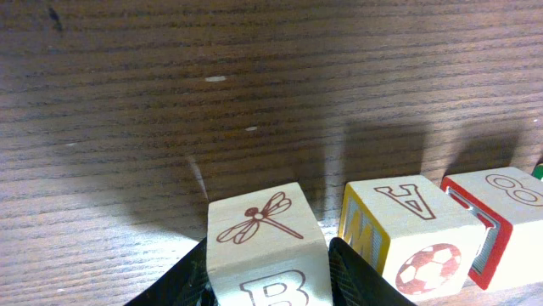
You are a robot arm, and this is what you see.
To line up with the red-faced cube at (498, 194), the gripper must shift right.
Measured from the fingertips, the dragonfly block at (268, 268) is 2.6cm away.
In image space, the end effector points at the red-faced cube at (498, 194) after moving up.
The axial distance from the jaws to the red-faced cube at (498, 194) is 0.7cm.
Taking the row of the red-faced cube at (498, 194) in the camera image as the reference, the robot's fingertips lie below it.
